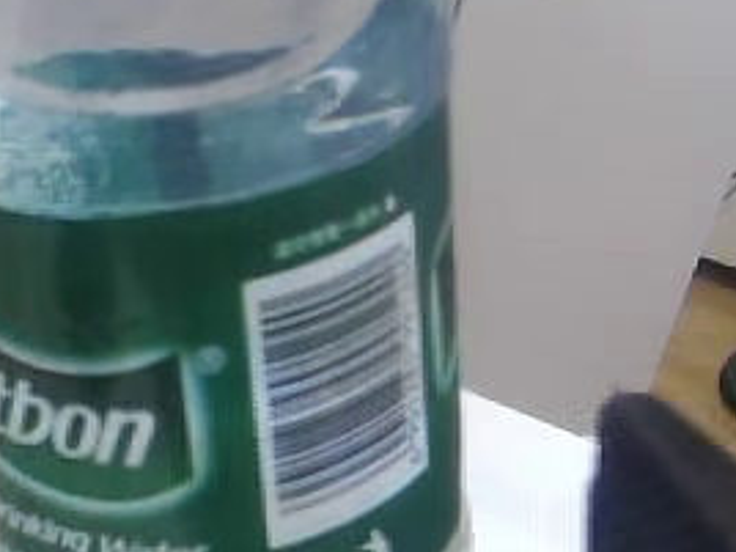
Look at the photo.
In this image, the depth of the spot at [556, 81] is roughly 182.2 centimeters.
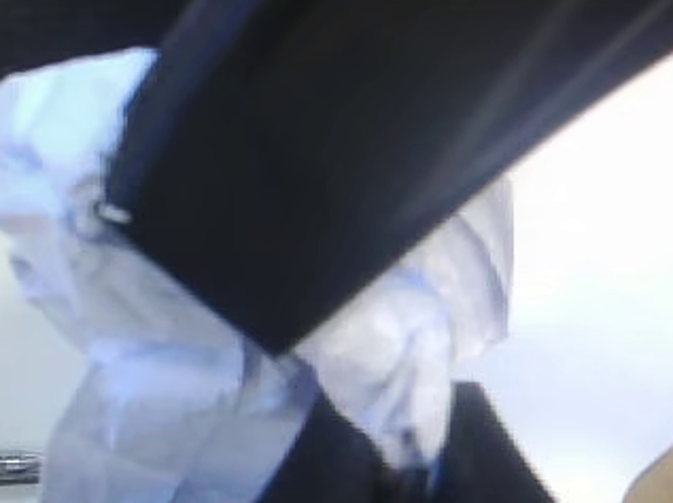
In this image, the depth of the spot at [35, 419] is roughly 41.6 centimeters.
